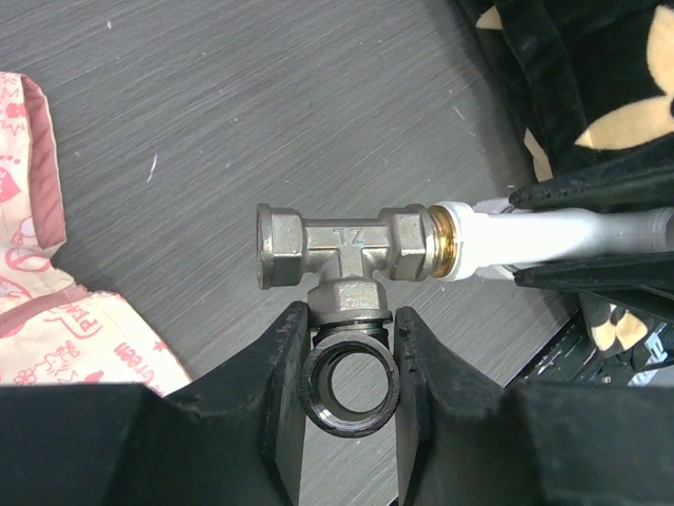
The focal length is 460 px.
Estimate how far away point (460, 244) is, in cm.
14.3
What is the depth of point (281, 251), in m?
0.126
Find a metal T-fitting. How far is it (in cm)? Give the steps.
Pixel: (395, 245)
Endpoints: (355, 219), (355, 436)
Size in pixels = 436 − 219 = 217 px
Actual size ≈ 6.2 cm
Distance from the camera = focal length × actual size / size in pixels = 460 × 6.2 / 217 = 13.1 cm
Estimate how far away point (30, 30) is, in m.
0.352
